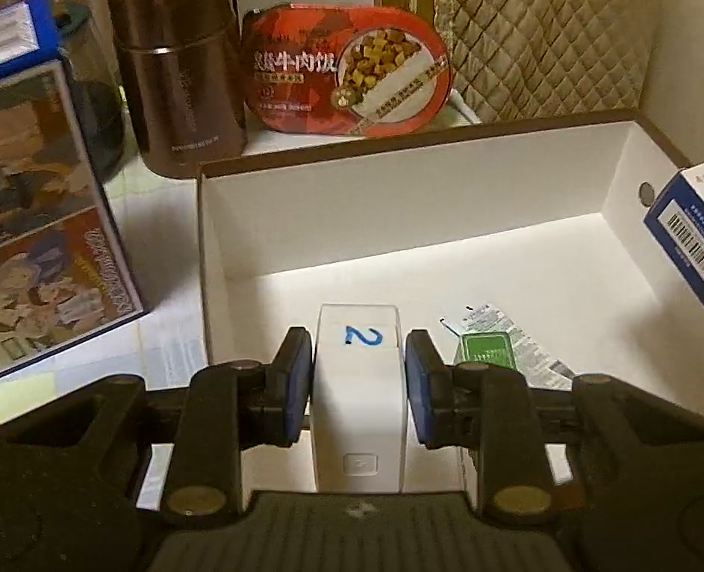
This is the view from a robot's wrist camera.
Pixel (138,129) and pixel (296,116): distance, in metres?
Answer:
0.157 metres
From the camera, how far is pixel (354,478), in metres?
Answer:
0.127 metres
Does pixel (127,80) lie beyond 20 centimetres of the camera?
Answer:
yes
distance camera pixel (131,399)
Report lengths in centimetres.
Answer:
8.9 centimetres
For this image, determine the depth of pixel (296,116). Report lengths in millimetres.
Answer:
534 millimetres
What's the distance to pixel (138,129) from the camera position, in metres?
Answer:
0.477 metres
